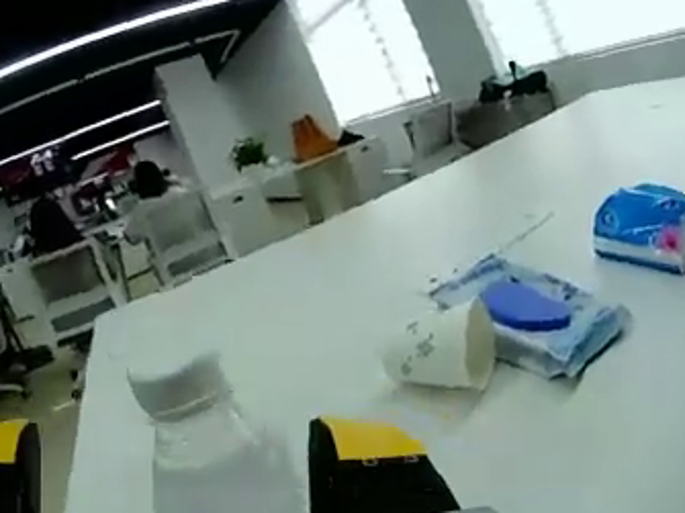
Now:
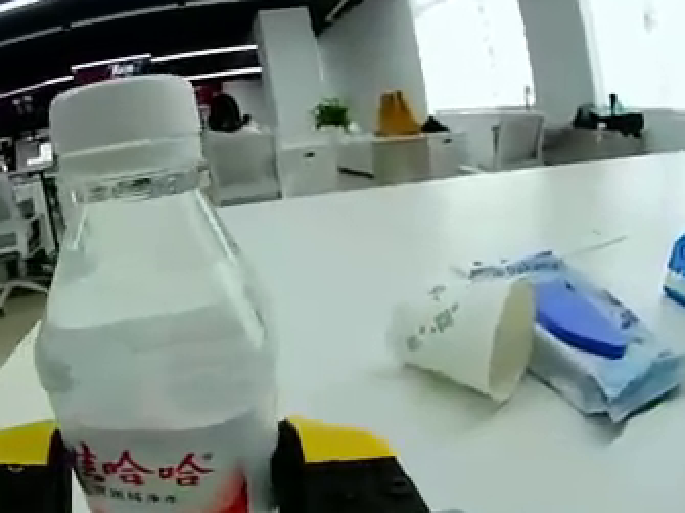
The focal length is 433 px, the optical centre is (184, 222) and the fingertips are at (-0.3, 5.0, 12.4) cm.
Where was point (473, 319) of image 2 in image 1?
[446, 339]
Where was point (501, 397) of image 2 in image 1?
[482, 386]
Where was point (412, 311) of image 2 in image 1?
[398, 347]
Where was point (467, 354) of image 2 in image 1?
[448, 364]
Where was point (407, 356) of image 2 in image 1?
[404, 378]
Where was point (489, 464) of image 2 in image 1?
[488, 436]
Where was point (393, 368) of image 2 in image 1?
[396, 389]
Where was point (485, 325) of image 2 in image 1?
[458, 341]
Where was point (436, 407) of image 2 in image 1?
[436, 409]
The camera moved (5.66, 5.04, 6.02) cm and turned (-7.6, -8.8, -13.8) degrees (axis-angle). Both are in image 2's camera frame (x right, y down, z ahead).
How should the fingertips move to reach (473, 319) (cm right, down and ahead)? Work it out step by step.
In image 1: (446, 339)
Lens distortion: too large to triangulate
Depth ≈ 19.3 cm
Right of the camera ≈ 15.7 cm
Down from the camera ≈ 5.3 cm
From the fingertips = (right, down, depth) − fingertips = (15.7, 5.3, 19.3) − (-0.3, 5.0, 12.4) = (16.0, 0.3, 6.9) cm
Between the fingers? no
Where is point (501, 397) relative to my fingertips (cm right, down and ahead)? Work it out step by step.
In image 1: (482, 386)
Lens distortion: too large to triangulate
Depth ≈ 18.8 cm
Right of the camera ≈ 18.7 cm
Down from the camera ≈ 10.3 cm
From the fingertips = (right, down, depth) − fingertips = (18.7, 10.3, 18.8) − (-0.3, 5.0, 12.4) = (19.0, 5.3, 6.4) cm
Between the fingers? no
